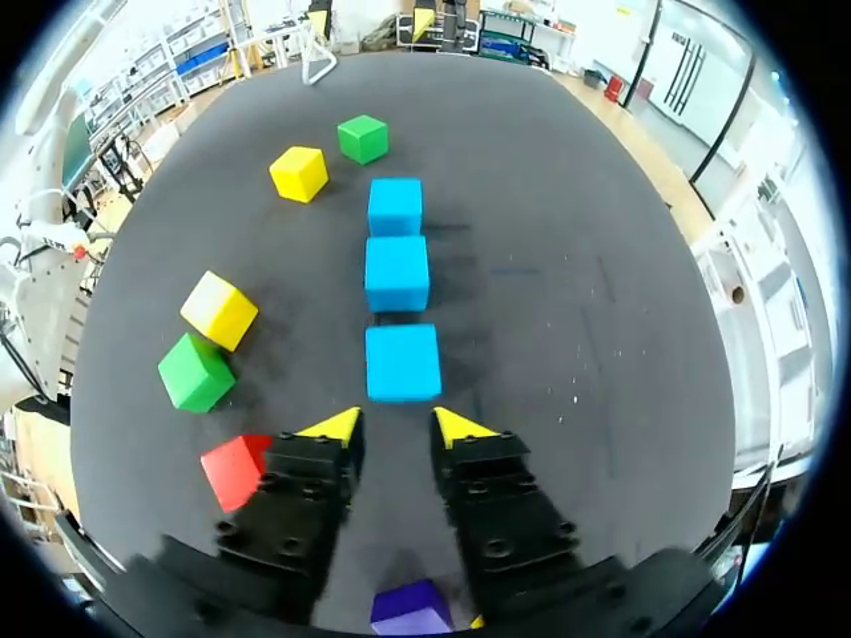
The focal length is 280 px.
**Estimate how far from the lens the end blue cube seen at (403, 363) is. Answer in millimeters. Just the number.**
114

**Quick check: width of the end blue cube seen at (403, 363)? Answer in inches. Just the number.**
1.2

